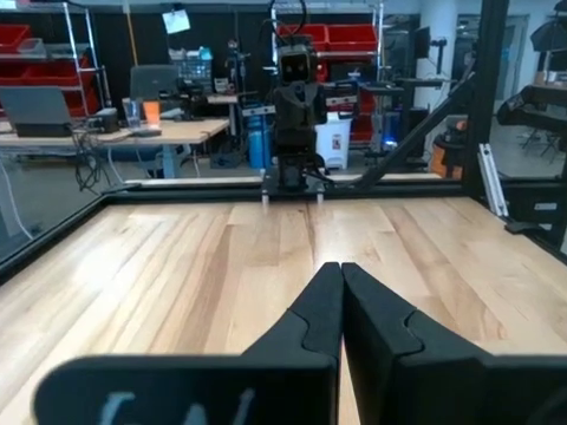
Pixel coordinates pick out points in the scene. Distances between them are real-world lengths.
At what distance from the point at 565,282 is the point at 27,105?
2.51 m

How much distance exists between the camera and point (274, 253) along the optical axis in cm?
54.8

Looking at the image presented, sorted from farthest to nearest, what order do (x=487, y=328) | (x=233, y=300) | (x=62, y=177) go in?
1. (x=62, y=177)
2. (x=233, y=300)
3. (x=487, y=328)

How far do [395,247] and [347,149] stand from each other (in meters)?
3.39

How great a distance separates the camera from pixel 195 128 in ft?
7.25

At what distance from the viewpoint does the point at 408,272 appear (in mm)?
482

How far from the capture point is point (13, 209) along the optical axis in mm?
2739

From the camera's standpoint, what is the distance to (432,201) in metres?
0.73

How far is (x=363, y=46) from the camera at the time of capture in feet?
13.67

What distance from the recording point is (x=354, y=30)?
4184mm

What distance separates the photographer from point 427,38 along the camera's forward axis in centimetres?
393.2

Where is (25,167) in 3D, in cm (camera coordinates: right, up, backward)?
(-277.3, 48.8, -427.2)

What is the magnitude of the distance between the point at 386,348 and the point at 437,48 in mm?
4503

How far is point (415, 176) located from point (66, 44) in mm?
4850

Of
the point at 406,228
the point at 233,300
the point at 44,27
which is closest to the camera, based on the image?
the point at 233,300

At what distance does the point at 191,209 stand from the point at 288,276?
1.029 feet

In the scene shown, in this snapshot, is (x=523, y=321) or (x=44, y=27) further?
(x=44, y=27)

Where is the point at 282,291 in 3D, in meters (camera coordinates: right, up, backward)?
(0.000, -0.093, -0.452)

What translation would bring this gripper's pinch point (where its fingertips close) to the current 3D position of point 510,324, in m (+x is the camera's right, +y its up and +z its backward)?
(0.215, -0.094, -0.264)

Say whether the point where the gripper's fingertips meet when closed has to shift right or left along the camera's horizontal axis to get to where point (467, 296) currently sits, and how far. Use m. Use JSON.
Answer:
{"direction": "right", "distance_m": 0.194}

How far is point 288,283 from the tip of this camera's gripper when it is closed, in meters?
0.36

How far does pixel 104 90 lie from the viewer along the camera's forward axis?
4.71 metres

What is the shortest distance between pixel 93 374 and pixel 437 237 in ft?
1.96

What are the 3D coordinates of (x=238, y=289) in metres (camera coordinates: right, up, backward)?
(-0.053, -0.092, -0.459)

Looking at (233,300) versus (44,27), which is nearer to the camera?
(233,300)

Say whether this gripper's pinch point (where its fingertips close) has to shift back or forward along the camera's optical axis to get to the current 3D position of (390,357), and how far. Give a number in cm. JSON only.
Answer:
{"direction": "back", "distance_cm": 4.8}

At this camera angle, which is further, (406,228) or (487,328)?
(406,228)
